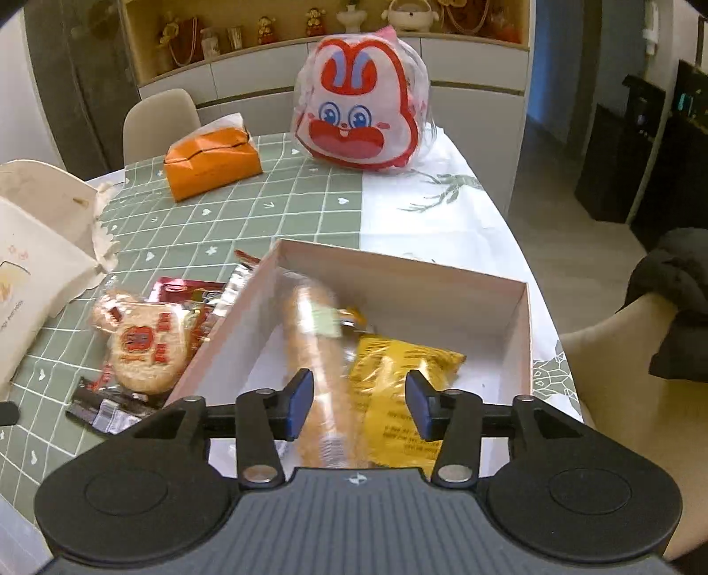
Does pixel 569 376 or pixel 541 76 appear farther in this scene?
pixel 541 76

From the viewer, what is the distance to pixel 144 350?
0.22 m

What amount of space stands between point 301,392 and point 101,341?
319 millimetres

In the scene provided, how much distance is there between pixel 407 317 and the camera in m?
0.26

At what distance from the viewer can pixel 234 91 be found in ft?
3.63

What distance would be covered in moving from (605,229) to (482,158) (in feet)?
3.70

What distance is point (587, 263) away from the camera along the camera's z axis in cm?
144.2

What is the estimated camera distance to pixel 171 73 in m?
1.03

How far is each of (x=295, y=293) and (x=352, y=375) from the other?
7.3 centimetres

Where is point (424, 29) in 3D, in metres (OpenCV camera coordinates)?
(0.268, -1.095, 0.996)

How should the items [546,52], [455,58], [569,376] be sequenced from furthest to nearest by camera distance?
[546,52] → [455,58] → [569,376]

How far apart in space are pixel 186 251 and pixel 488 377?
36.5 centimetres

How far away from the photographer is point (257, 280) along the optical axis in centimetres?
23.9

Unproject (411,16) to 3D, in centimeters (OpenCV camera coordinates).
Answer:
(21.1, -112.5, 94.7)

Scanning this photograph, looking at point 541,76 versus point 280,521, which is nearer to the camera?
point 280,521

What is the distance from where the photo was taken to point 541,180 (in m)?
2.02

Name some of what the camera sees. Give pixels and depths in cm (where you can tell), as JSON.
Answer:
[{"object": "orange tissue box", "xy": [213, 164], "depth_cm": 45.1}, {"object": "dark garment", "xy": [677, 269]}, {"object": "yellow snack packet", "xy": [398, 376]}, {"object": "long bread stick packet", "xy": [310, 336], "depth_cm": 21.5}, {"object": "rabbit-face bag", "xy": [359, 120], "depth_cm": 41.5}, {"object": "pink box", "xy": [398, 266], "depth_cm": 23.7}]

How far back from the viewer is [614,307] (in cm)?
124.5
